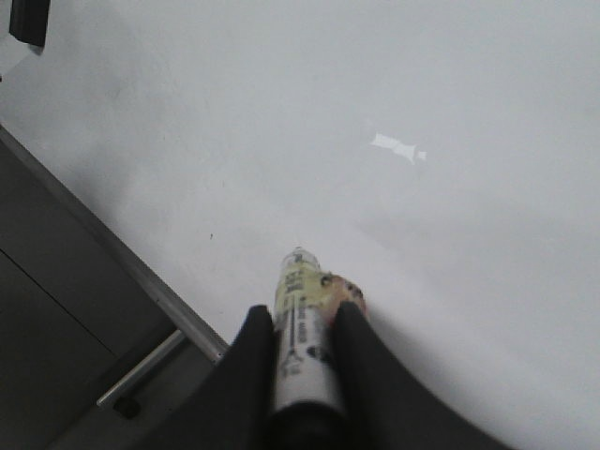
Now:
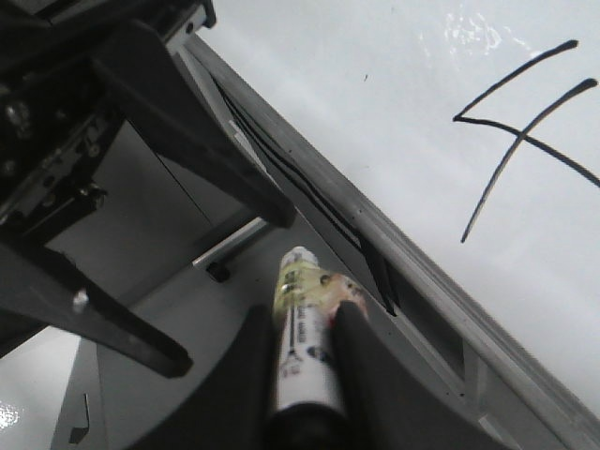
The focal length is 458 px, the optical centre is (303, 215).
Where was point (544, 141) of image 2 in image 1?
hidden
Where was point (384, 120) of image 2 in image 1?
[229, 272]
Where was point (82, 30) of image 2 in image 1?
out of view
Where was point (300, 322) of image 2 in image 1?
moved
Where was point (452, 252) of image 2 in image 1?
hidden
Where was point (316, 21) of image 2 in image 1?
[168, 188]
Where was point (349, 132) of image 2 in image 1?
[204, 282]
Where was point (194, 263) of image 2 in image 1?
[98, 403]
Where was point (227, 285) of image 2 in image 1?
[138, 421]
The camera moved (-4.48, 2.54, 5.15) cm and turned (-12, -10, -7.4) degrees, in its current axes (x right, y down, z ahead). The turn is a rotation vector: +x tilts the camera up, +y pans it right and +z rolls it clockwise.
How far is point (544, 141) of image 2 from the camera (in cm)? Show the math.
Match in image 1: hidden, so can't triangulate
Estimated depth ~ 20.4 cm
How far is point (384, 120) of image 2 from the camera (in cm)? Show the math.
Match in image 1: (229, 272)
Lens distortion: small
With the camera's turn undone = (229, 272) rotated by (12, 10, 7.4) degrees = (309, 171)
Shift in x = 309 - 384 = -75 px
Pixels from centre = 309 - 303 = 6 px
Depth = (focal length * move right - pixels from centre * move ahead) / shift = (458 * (-4.48) - 6 * 5.15) / (-75) = (-2051.84 - 30.9) / (-75) = -2082.74 / (-75) = 27.8 cm
